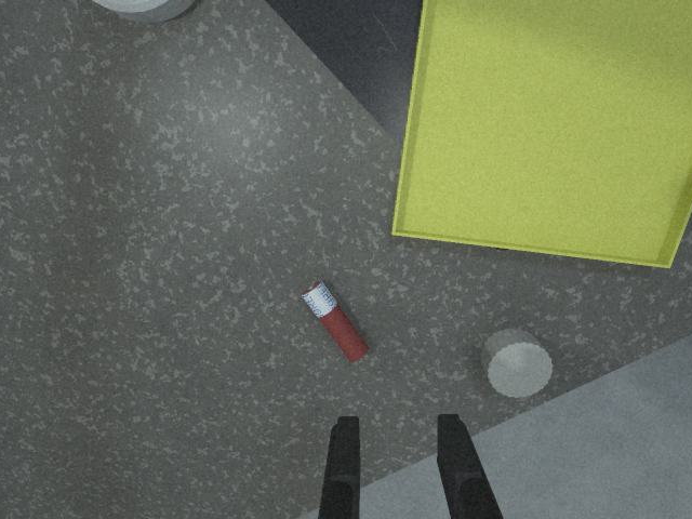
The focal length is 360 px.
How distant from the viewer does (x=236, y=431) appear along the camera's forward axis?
0.328 meters

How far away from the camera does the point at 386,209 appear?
257 millimetres

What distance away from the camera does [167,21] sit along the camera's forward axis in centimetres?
23.7

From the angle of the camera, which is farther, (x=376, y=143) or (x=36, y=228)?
(x=36, y=228)

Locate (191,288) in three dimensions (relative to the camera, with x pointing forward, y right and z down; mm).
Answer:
(290, -119, 22)

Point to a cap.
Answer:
[516, 362]

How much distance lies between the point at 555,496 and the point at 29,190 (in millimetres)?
682

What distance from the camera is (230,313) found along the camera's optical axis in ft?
0.963

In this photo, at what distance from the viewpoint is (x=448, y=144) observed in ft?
0.775

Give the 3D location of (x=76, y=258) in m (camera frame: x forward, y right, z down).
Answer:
(0.293, -0.206, -0.001)

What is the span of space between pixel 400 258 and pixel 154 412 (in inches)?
10.10

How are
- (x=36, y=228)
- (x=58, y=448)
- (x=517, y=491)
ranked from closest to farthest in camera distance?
1. (x=36, y=228)
2. (x=58, y=448)
3. (x=517, y=491)

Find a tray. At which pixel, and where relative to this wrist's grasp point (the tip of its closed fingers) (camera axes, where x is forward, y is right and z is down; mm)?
(569, 121), offset (73, 122, -165)

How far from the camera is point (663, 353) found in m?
0.568

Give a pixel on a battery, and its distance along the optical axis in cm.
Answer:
(335, 321), 26.7 cm

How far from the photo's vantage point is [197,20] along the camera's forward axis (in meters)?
0.235

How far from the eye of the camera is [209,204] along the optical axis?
0.269 metres

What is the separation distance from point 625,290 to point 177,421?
0.382 meters

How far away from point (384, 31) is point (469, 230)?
140 mm

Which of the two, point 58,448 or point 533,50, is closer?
point 533,50
